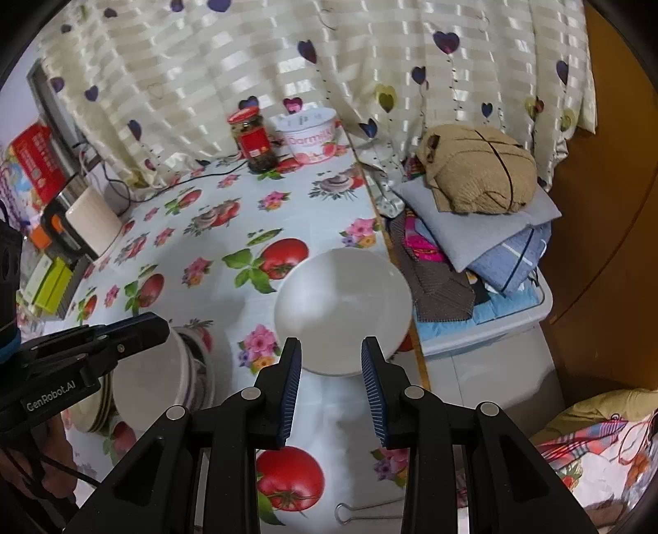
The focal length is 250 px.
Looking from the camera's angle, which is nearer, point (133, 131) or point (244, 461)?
point (244, 461)

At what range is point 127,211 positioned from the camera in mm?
597

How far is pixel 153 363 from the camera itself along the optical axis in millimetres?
187

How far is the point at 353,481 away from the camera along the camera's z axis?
161 mm

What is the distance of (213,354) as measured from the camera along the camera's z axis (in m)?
0.257

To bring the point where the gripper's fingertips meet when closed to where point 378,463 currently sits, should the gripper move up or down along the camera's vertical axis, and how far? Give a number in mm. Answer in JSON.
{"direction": "down", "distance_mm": 116}

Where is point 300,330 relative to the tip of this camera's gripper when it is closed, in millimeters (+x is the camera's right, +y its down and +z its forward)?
(-24, 6, 77)

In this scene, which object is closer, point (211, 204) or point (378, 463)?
point (378, 463)

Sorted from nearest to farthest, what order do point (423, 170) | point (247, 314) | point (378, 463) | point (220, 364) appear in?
1. point (378, 463)
2. point (220, 364)
3. point (247, 314)
4. point (423, 170)

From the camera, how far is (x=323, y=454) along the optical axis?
0.591 ft

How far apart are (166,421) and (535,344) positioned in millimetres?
1143

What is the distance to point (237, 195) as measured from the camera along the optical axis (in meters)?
0.442

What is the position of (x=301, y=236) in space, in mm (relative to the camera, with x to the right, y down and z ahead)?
(-36, -57, 334)

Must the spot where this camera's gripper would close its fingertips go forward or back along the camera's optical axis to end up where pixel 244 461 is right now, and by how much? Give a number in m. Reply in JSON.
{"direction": "back", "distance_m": 0.081}

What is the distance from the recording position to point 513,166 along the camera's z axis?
15.20 inches

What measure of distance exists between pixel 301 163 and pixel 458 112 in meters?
0.454

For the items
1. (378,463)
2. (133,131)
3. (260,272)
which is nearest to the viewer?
(378,463)

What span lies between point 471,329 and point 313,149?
0.520m

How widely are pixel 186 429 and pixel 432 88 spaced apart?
70.2cm

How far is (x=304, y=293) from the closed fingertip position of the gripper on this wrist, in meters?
0.100

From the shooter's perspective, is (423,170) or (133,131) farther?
(423,170)

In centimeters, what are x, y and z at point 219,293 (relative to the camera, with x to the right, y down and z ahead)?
(-14.1, 1.9, 30.6)

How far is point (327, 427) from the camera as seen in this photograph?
0.635ft

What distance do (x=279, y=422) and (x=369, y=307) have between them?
0.162 m

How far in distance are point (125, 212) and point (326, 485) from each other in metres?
0.886

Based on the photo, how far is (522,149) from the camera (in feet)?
1.324

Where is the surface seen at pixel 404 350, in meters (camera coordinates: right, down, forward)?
(0.068, 0.064, 0.214)
